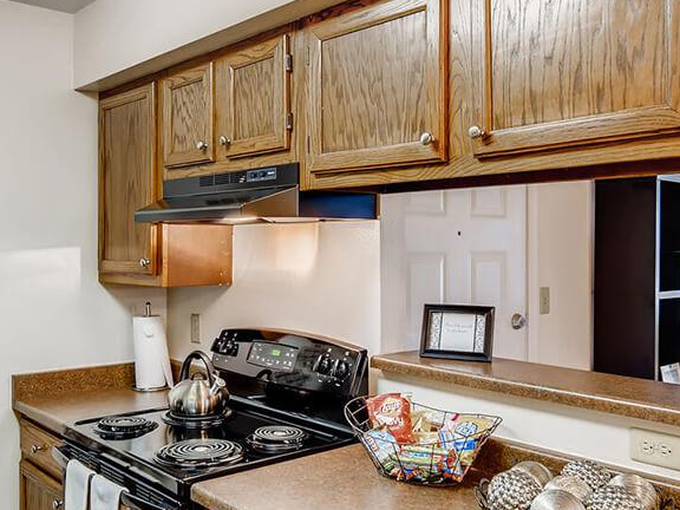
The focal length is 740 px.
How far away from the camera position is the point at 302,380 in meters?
2.35

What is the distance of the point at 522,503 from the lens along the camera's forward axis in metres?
1.39

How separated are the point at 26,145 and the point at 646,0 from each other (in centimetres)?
235

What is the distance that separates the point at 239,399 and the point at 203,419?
241 mm

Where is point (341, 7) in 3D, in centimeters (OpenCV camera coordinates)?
(0, -63, 187)

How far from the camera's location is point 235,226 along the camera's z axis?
2799mm

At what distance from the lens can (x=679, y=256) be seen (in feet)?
11.2

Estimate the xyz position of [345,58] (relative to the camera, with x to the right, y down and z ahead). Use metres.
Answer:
(0.01, -0.50, 1.85)

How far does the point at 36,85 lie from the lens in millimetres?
2872

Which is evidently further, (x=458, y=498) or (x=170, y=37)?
(x=170, y=37)

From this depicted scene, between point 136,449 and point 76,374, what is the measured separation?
107 cm

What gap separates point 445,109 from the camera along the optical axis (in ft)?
5.28

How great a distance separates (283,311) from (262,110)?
74 cm

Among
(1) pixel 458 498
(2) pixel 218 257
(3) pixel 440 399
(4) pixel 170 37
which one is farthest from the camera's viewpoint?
(2) pixel 218 257

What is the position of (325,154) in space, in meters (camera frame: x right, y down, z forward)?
(-0.04, -0.26, 1.91)

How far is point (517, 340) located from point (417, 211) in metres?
0.62

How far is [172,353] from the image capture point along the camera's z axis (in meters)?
3.14

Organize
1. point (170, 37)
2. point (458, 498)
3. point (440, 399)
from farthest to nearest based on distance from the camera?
point (170, 37) > point (440, 399) > point (458, 498)

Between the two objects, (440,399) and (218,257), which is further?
(218,257)

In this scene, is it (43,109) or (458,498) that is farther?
(43,109)

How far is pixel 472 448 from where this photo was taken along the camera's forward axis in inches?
67.4

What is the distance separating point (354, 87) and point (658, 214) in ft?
6.03

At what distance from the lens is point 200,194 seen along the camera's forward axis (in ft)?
7.68
